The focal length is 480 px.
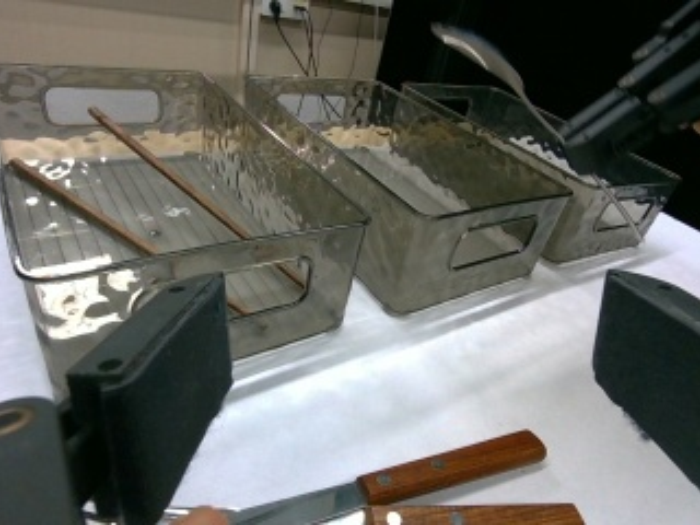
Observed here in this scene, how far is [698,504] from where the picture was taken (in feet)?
0.75

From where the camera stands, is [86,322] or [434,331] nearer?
[86,322]

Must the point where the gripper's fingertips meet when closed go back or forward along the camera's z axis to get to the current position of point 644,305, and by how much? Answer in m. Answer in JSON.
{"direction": "back", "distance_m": 0.033}

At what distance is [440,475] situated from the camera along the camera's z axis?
0.20 metres

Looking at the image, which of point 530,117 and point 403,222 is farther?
point 530,117

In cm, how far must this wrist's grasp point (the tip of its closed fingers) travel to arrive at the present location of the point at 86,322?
14.3

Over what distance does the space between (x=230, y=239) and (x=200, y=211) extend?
0.04 m

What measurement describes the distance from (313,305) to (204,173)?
0.22m

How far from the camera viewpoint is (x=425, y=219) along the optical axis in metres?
0.27

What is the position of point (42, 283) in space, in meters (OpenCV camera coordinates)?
(-0.109, 0.007, 0.175)

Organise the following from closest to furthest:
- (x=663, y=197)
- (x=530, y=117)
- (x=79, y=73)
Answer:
(x=79, y=73) → (x=663, y=197) → (x=530, y=117)

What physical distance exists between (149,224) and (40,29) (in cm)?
115.2

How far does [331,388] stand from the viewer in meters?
0.25

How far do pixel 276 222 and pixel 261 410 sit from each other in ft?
0.48

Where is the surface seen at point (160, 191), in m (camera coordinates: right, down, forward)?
(-0.150, -0.057, 0.386)

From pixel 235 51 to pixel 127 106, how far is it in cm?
113.3

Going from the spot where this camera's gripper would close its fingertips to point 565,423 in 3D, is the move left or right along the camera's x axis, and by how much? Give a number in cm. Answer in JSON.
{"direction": "right", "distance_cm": 10.5}

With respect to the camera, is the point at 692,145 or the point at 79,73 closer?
the point at 79,73

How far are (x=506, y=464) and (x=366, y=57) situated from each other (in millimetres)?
1661

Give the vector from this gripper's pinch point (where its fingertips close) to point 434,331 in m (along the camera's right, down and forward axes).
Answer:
(0.039, 0.037, 0.191)

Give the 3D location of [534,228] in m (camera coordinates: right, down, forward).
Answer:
(0.135, -0.025, 0.339)

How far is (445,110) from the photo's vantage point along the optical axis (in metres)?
0.47

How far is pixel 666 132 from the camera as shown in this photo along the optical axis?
222 millimetres

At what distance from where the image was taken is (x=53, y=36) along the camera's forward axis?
1.19m

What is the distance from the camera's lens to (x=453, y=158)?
0.45 metres

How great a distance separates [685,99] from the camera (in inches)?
8.21

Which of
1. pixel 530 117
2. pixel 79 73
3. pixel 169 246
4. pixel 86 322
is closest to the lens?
pixel 86 322
